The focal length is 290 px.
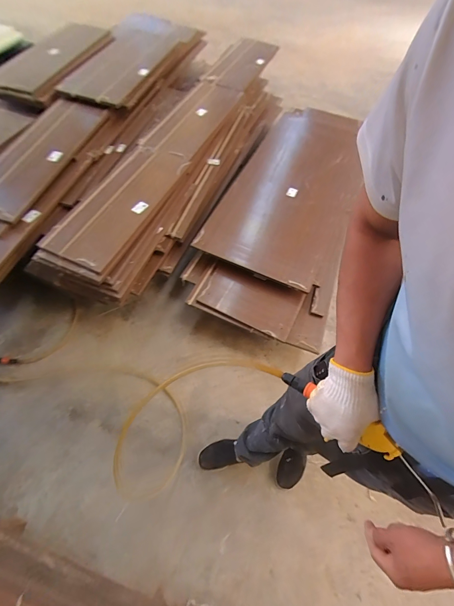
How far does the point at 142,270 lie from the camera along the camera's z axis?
3.854 ft

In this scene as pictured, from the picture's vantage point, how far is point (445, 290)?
245 millimetres

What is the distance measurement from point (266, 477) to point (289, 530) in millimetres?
180

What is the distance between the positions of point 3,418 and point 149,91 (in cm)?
172.2

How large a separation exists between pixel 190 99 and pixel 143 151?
459mm

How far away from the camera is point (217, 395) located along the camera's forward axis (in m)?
1.207

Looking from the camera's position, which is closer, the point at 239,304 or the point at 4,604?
the point at 4,604

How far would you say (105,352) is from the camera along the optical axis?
1.272 metres

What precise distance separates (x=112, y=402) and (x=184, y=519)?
0.501m

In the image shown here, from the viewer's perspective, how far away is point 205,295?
3.968 feet

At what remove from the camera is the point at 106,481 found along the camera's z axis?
1.046 meters

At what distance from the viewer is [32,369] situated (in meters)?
1.210

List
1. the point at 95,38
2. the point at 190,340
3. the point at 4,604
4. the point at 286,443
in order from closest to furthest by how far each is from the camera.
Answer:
the point at 4,604
the point at 286,443
the point at 190,340
the point at 95,38

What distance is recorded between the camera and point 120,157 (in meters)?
1.366

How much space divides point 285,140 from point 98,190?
1067 mm

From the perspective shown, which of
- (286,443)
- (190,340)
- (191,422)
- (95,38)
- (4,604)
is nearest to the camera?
(4,604)

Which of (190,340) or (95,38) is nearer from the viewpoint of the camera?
(190,340)

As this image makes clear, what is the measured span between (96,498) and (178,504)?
28.9cm

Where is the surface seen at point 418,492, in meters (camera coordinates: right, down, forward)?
(0.310, 0.305, 0.468)

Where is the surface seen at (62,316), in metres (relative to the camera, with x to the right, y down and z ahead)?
(-0.754, 0.061, 1.326)

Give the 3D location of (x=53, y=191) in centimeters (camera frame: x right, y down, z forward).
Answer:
(-70.3, -44.9, 117.3)

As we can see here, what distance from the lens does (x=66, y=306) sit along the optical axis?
1.317 m

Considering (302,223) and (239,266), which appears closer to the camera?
(239,266)
